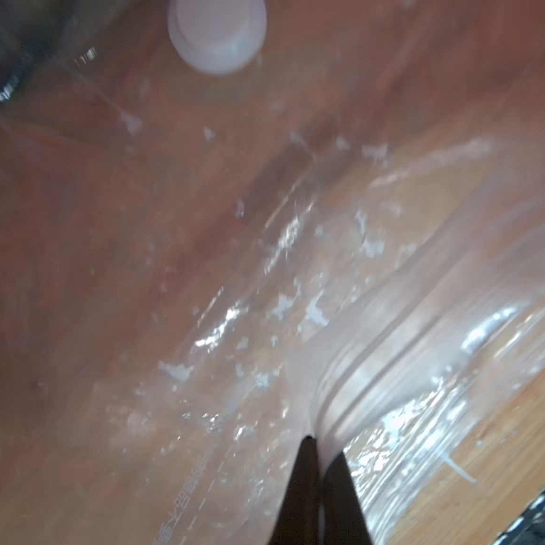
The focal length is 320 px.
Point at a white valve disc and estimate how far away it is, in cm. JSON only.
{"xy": [216, 34], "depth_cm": 18.4}
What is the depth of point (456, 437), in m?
0.210
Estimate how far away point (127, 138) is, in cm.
18.4
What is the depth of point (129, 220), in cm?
18.8
